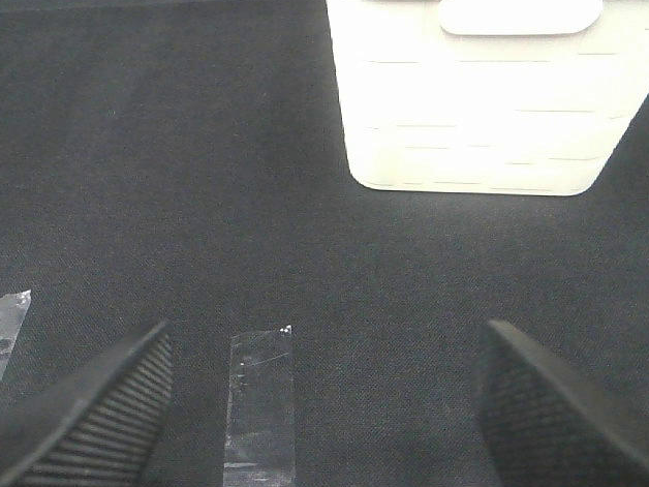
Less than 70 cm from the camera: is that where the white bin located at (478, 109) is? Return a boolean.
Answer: True
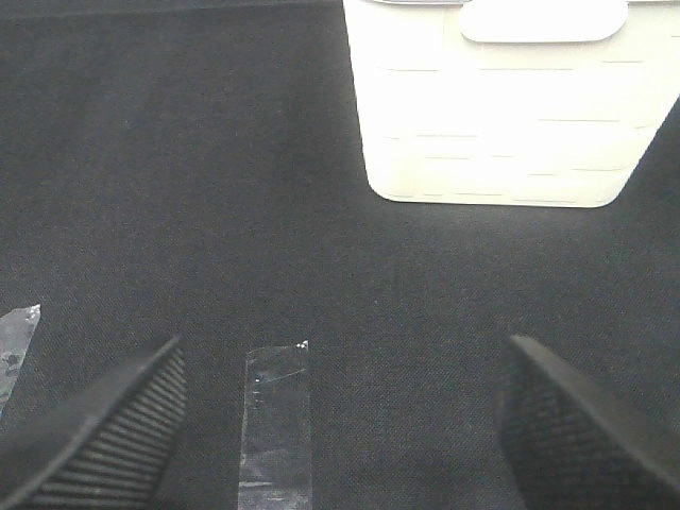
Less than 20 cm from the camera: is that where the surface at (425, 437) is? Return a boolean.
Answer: False
